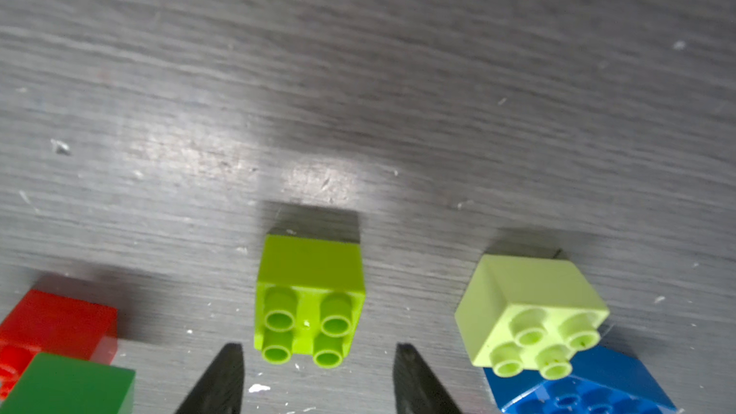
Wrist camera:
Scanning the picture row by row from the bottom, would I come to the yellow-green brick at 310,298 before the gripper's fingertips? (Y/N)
N
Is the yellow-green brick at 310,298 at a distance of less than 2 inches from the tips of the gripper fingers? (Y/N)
Y
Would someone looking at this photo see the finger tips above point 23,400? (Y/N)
Y
